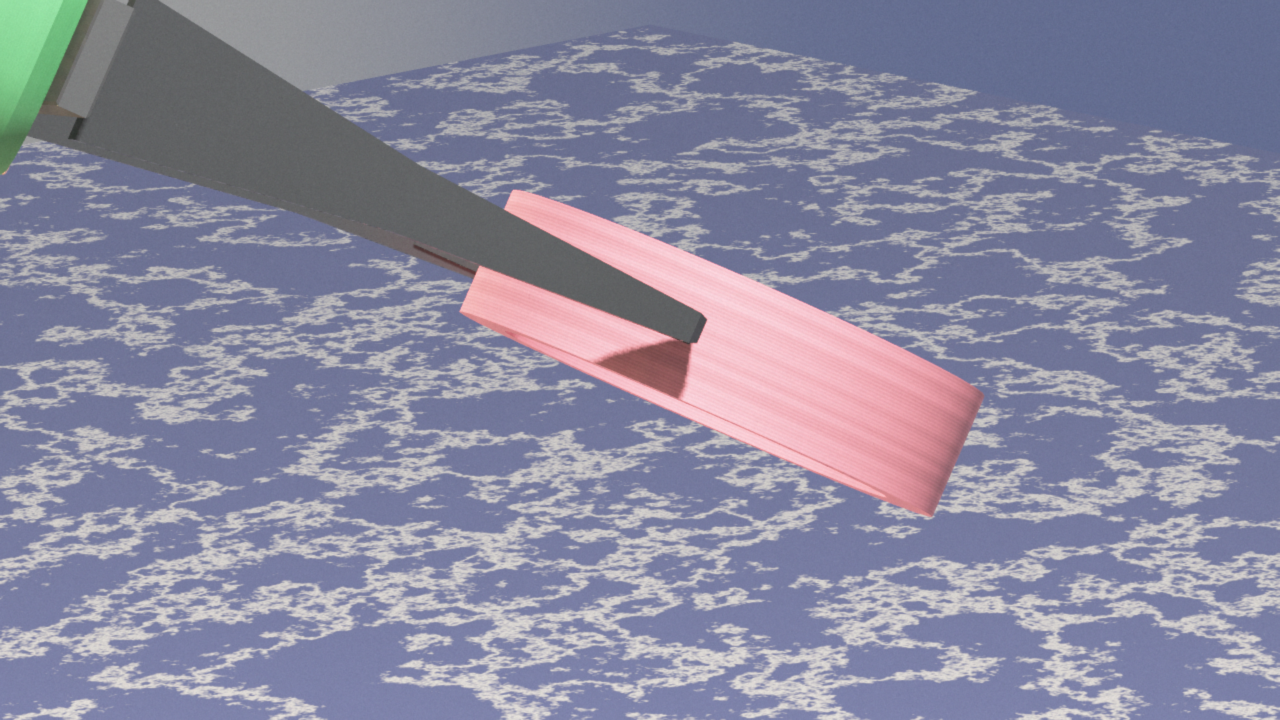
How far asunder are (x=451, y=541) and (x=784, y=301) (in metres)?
3.740

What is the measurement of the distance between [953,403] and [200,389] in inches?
168.32

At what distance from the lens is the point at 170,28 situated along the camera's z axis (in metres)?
0.892

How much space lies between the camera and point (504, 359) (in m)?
5.262

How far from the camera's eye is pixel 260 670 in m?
4.327

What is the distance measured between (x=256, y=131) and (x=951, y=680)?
3356 millimetres

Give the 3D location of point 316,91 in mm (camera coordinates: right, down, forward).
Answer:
(-398, -330, 6568)

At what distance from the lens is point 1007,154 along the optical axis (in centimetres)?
606.0

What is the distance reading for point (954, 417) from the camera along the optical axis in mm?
954

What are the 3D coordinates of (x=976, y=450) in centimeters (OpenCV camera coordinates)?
(30.7, 8.3, 487.0)

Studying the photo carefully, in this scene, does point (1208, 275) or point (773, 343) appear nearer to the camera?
point (773, 343)

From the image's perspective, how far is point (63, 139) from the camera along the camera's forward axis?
994 mm

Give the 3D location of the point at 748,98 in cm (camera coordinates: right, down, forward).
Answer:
(13.0, -31.4, 641.8)

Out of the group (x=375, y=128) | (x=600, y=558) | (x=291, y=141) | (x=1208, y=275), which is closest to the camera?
(x=291, y=141)

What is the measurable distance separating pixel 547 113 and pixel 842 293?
3.280ft

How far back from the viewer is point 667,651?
4330 millimetres

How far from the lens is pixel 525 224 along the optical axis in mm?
909

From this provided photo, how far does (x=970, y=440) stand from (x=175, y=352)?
889 mm

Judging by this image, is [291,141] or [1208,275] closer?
[291,141]

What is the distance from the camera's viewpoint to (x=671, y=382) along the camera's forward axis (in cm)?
92.7

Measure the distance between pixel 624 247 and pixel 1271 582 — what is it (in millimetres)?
3553

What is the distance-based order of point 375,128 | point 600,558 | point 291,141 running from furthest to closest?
point 375,128
point 600,558
point 291,141
